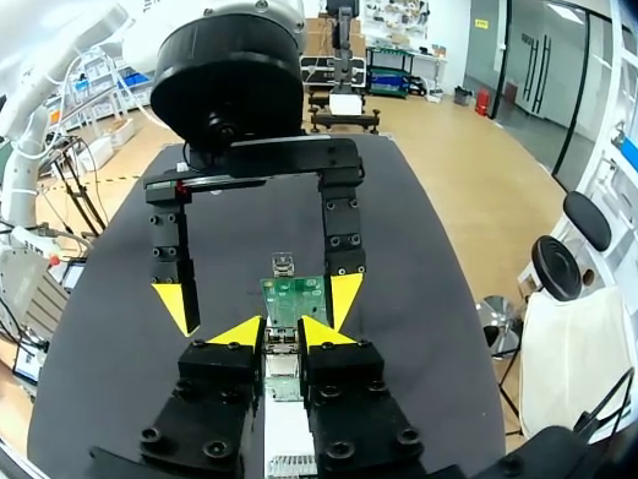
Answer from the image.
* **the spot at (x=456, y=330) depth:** 0.31 m
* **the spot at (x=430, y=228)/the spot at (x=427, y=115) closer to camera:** the spot at (x=430, y=228)
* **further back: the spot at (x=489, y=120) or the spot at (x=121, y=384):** the spot at (x=489, y=120)
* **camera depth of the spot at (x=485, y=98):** 2.86 m
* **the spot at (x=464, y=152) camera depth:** 2.16 m
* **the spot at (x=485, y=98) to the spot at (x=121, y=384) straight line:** 4.46 m
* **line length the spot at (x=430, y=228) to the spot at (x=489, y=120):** 3.88 m
